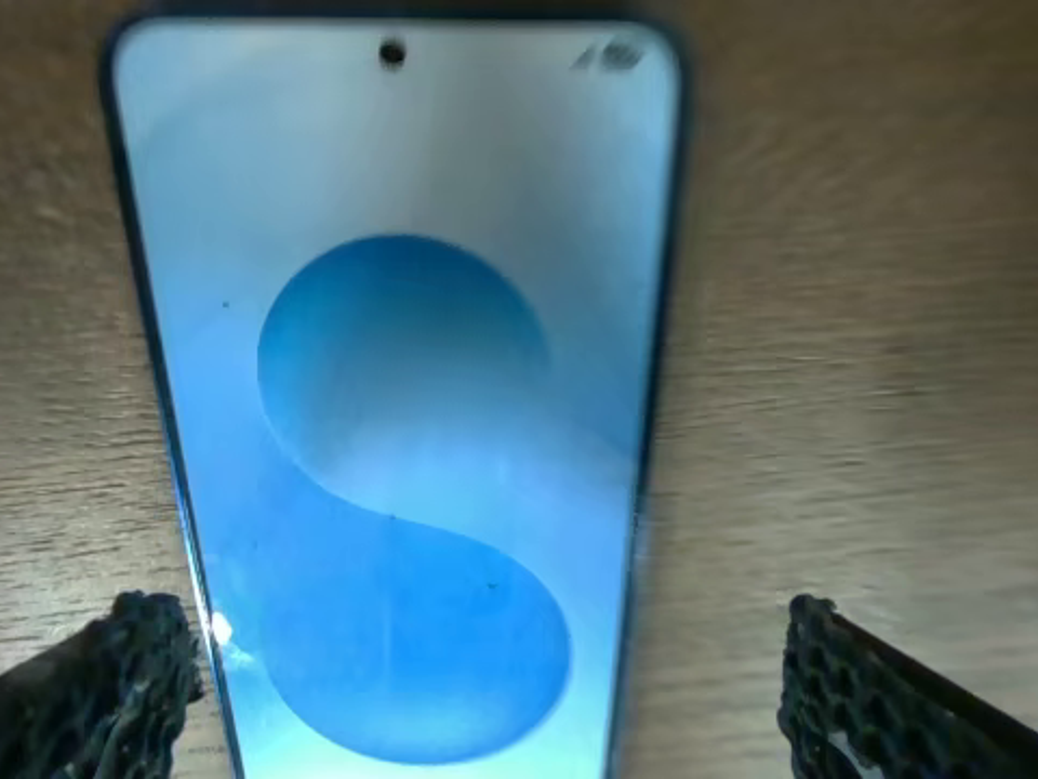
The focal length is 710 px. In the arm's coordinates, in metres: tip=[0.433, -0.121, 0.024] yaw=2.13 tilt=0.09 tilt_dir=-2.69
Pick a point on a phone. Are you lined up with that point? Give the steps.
Phone: at (396, 176)
Where the gripper would land: (494, 525)
Offset right in the image ≈ -0.014 m
Offset up in the image ≈ 0.058 m
Image right, in the arm's axes = (cos(yaw), sin(yaw)) = (cos(2.13), sin(2.13)) = (-0.531, 0.848)
Image up, in the arm's axes = (-sin(yaw), cos(yaw)) = (-0.848, -0.531)
Move = offset right × image right + offset up × image up = -0.014 × (-0.531, 0.848) + 0.058 × (-0.848, -0.531) = (-0.042, -0.043) m
Goal = tip + move = (0.433, -0.121) + (-0.042, -0.043) = (0.391, -0.164) m
Distance to move = √((-0.042)² + (-0.043)²) = 0.060 m
Lined up (within 0.02 m)? 0.060 ≥ 0.02, so no
